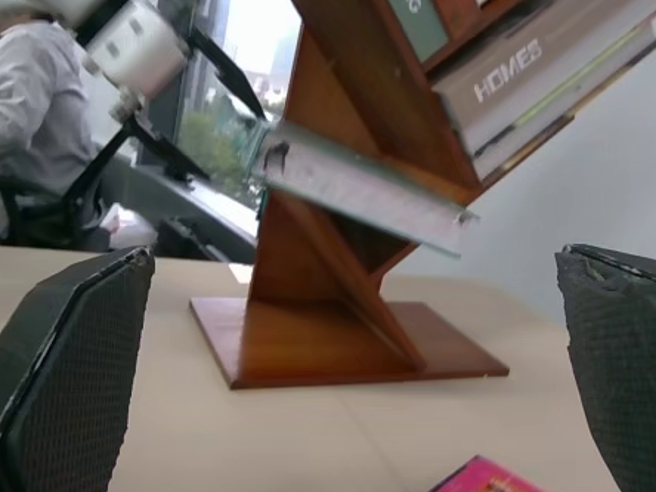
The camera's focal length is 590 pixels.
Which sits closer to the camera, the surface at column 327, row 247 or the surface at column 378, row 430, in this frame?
surface at column 378, row 430
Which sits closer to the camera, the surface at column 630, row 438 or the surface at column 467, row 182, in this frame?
surface at column 630, row 438
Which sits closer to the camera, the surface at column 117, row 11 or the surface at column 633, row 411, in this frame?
surface at column 633, row 411
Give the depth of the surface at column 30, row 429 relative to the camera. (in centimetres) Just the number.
6.2
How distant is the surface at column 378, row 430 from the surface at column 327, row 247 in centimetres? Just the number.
15.6
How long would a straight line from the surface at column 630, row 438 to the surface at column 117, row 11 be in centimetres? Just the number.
39.0
